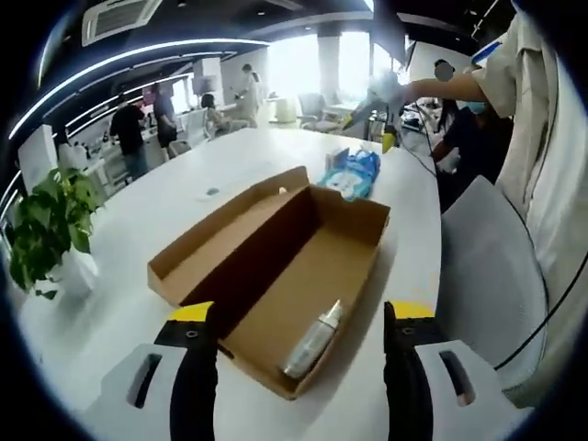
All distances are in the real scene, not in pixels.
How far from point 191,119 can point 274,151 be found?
6.917 ft

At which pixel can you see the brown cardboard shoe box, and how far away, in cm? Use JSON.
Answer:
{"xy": [303, 276], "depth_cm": 30.1}

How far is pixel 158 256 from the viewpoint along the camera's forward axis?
0.887 ft

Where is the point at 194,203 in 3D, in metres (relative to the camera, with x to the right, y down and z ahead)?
(-0.300, -0.044, 0.486)

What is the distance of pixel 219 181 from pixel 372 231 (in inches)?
19.09

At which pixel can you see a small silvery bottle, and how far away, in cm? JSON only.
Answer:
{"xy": [312, 339], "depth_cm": 19.3}

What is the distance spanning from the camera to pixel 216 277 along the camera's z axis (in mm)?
211

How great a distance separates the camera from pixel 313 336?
0.642 ft

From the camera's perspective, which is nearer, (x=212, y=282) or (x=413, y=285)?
(x=212, y=282)

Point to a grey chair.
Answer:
[483, 276]

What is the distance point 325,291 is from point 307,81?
17.613 ft

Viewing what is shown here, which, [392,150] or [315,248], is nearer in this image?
[315,248]

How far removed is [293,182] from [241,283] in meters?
0.218

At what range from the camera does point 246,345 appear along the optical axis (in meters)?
0.210

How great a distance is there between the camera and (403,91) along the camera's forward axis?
1.107 ft

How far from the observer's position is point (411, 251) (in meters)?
0.327

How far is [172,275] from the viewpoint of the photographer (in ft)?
0.906

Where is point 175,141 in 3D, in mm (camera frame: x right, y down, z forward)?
(-1716, -1063, 2075)

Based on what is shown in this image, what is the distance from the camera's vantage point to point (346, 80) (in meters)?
3.796

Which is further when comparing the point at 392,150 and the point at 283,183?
the point at 392,150
